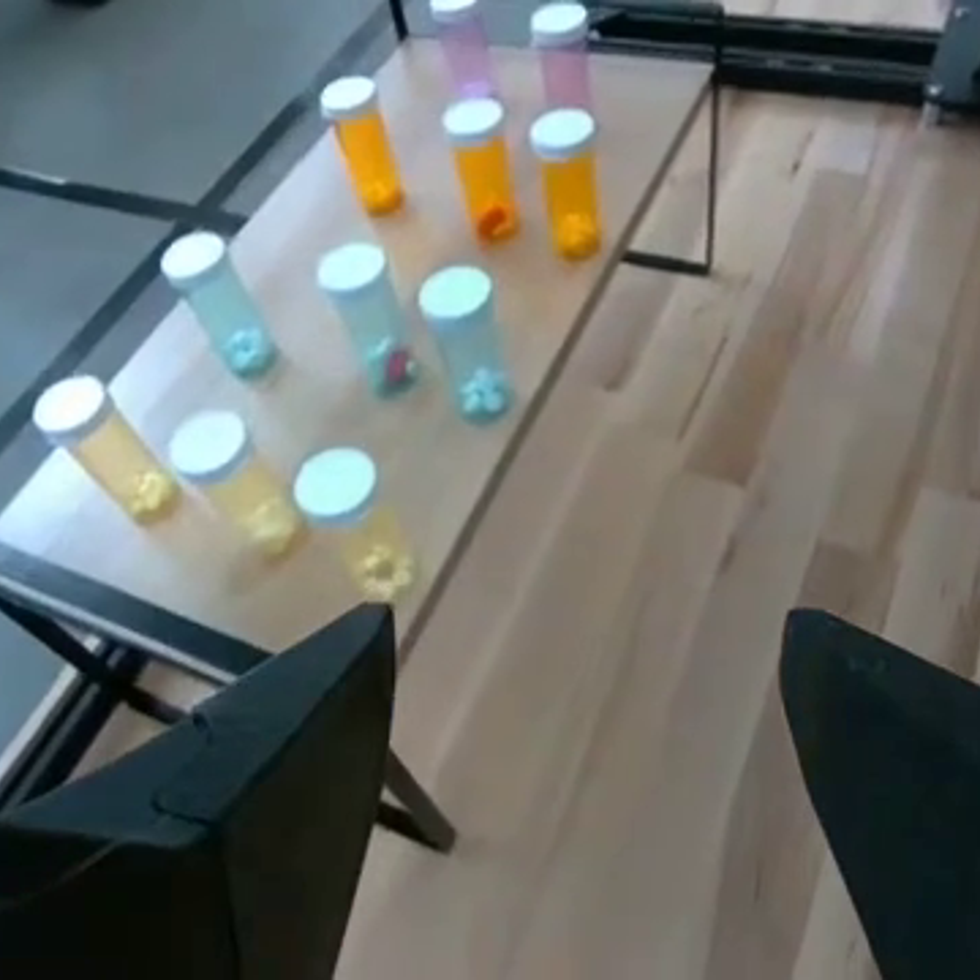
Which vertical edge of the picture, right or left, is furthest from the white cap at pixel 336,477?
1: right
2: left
1: right
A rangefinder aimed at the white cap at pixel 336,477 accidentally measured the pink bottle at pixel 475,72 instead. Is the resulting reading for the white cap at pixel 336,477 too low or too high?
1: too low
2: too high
2: too high
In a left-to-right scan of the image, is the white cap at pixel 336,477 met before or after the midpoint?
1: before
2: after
1: before
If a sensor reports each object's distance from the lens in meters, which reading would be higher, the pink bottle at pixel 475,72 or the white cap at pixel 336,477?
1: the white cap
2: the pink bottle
2: the pink bottle
